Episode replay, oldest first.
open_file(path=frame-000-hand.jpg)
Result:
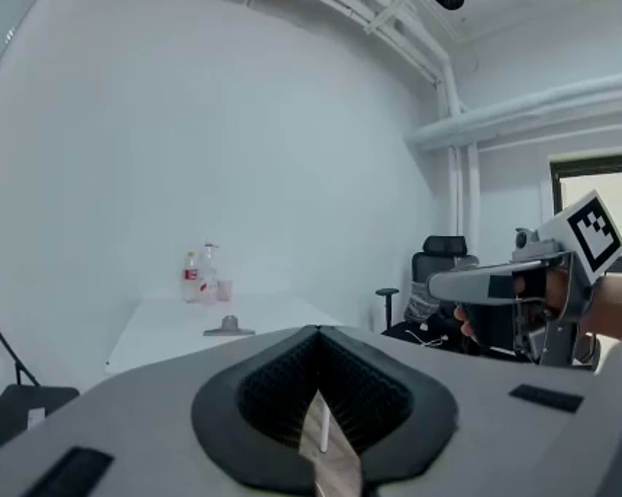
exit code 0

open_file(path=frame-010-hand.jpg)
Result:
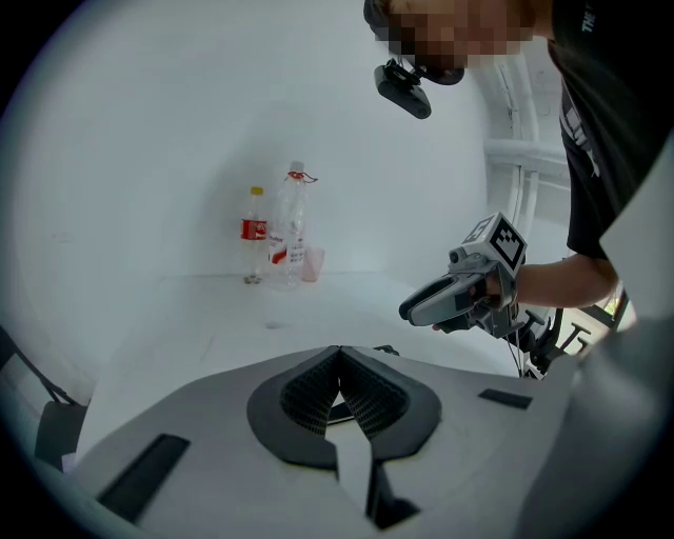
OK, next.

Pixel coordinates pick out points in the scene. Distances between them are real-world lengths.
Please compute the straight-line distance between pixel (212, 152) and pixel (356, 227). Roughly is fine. 0.5 m
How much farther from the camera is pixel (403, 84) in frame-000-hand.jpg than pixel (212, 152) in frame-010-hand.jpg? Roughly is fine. 1.6 m
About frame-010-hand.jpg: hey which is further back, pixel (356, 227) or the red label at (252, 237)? pixel (356, 227)
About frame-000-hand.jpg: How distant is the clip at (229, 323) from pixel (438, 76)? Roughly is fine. 2.7 m
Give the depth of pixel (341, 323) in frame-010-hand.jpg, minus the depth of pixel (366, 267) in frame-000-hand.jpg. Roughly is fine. -1.4 m
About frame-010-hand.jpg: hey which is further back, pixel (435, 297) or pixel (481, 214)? pixel (481, 214)
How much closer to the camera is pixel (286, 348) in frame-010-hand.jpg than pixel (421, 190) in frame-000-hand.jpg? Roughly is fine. 1.8 m
